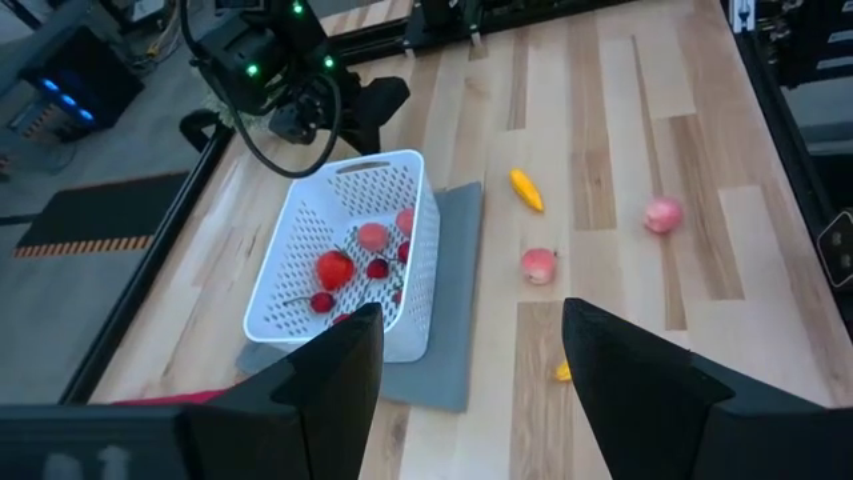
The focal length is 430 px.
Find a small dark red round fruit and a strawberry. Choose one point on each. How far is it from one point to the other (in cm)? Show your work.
Small dark red round fruit: pixel (321, 302), depth ≈ 43.9 cm
Strawberry: pixel (336, 267), depth ≈ 44.3 cm
Gap in the image plane ≈ 3.8 cm
Depth gap = 44.3 − 43.9 = 0.4 cm
Straight-line distance = √(gap in the image plane² + depth gap²) = √(3.8² + 0.4²) = 3.8 cm
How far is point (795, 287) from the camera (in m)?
0.33
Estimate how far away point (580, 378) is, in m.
0.10
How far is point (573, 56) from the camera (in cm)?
55.5
